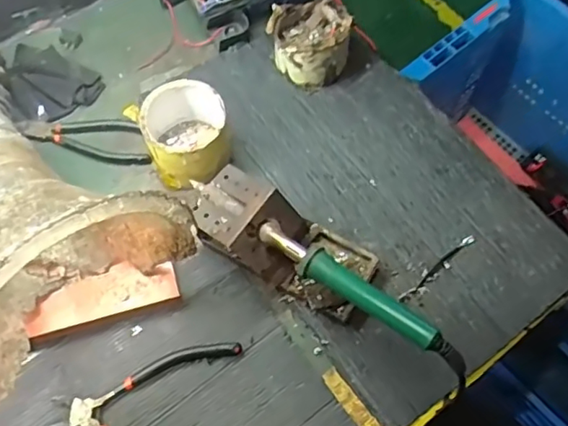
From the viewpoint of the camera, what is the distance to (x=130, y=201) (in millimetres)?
414

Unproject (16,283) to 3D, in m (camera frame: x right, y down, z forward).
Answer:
(-0.238, 0.063, 0.518)

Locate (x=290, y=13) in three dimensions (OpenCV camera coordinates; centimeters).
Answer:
(0.8, -23.0, 67.4)

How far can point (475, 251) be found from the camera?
563mm

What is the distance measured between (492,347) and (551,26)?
652 millimetres

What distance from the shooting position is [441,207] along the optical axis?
1.925 feet

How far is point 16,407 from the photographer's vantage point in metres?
0.496

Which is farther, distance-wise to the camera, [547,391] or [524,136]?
[524,136]

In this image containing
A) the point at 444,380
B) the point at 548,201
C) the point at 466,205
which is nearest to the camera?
the point at 444,380

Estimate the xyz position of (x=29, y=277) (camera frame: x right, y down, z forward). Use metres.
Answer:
(-0.231, 0.059, 0.529)

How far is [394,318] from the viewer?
18.11 inches

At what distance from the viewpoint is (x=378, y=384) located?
1.700 feet

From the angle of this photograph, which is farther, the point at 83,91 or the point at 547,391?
the point at 547,391

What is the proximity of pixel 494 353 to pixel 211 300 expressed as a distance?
26.7 cm

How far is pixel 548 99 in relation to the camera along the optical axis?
1.046 metres

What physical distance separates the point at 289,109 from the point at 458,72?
1.633 ft

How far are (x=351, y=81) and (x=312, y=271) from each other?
0.279 meters

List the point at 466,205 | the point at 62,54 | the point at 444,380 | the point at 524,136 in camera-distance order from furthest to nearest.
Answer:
the point at 524,136, the point at 62,54, the point at 466,205, the point at 444,380

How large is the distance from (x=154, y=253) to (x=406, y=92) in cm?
32.8

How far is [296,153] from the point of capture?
62.5 cm

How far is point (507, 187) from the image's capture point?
0.579 metres

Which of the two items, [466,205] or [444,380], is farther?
[466,205]

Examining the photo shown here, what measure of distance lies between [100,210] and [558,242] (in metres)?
0.415
